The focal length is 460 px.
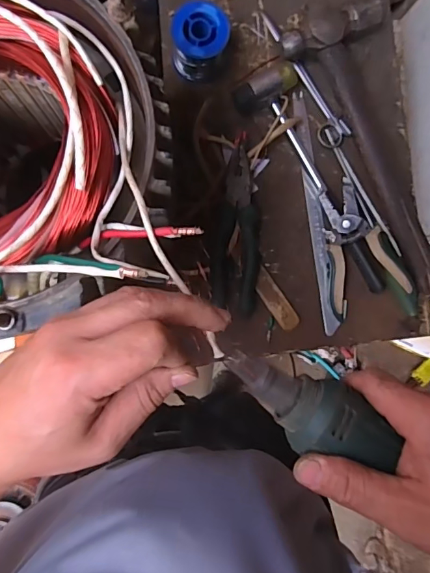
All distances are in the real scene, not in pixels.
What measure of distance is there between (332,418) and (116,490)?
0.663 ft

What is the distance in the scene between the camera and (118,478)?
0.385m

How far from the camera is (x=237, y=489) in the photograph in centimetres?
33.3

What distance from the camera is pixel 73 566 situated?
29.8 centimetres

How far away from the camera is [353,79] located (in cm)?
54.5

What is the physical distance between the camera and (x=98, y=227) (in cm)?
28.6

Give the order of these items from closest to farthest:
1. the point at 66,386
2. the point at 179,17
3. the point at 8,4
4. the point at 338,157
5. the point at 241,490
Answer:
the point at 66,386, the point at 8,4, the point at 241,490, the point at 179,17, the point at 338,157

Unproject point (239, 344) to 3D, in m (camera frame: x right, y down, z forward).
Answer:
(0.029, 0.069, 0.547)

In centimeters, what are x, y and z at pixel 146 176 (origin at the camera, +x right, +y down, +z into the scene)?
(-4.4, -6.9, 28.8)

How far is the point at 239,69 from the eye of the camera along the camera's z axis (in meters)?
0.557

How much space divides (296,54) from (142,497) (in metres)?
0.493

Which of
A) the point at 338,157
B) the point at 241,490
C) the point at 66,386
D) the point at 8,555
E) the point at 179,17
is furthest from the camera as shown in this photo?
the point at 338,157

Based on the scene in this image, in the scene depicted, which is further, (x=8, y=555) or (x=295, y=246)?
(x=295, y=246)

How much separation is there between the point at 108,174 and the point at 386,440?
0.753ft

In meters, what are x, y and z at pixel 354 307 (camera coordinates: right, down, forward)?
(0.168, 0.026, 0.550)

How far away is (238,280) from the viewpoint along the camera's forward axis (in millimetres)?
548

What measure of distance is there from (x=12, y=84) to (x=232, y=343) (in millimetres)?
346

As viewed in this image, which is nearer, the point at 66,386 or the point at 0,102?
the point at 66,386

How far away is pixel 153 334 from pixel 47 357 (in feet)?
0.171

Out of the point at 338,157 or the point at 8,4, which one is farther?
the point at 338,157

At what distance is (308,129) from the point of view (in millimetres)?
561

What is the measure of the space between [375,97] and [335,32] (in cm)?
8.9

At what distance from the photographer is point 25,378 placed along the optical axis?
8.69 inches
